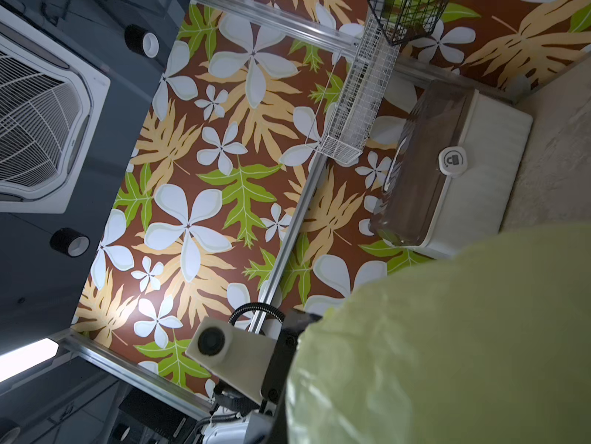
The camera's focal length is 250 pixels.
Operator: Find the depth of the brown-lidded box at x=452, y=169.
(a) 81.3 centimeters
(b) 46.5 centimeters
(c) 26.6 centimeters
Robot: b
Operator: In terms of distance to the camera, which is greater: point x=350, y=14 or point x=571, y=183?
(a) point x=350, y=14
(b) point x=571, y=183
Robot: a
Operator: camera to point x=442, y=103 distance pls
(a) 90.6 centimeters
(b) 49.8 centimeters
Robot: b
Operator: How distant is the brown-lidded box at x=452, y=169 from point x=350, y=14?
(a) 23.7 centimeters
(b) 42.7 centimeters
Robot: b
